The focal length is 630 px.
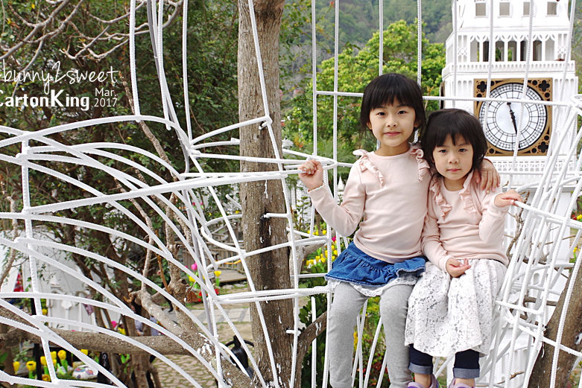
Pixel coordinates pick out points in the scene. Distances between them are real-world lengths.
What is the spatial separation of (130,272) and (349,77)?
13.9 m

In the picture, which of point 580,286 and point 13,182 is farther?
point 13,182

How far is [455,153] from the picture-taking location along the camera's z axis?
158 cm

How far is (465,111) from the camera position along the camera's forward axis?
61.5 inches

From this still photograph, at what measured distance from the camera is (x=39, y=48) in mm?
2642

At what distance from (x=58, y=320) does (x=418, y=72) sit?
4.13 ft

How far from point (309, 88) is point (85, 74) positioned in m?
1.24

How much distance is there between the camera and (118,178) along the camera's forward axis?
125 cm

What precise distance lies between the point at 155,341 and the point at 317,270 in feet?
6.26

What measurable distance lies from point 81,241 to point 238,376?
2.51 m

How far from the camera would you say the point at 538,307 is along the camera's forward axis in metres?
1.43

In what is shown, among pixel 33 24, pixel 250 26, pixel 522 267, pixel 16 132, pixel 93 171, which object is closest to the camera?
pixel 16 132

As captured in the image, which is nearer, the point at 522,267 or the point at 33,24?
the point at 522,267

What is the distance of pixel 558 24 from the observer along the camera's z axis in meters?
6.98

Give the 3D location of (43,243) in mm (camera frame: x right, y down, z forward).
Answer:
(-389, 80, 1028)

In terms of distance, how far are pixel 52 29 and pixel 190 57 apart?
74 centimetres

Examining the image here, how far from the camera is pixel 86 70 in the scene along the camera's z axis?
3.63 metres

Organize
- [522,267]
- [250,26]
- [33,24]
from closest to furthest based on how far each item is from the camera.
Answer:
1. [522,267]
2. [250,26]
3. [33,24]

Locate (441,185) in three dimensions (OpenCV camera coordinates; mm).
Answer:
(413, -24, 1684)

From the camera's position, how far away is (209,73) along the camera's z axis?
3.84m

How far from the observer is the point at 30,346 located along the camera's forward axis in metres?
5.05

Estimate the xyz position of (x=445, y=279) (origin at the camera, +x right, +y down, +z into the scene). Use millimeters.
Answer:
(390, 216, 1540)

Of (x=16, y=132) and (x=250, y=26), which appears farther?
(x=250, y=26)
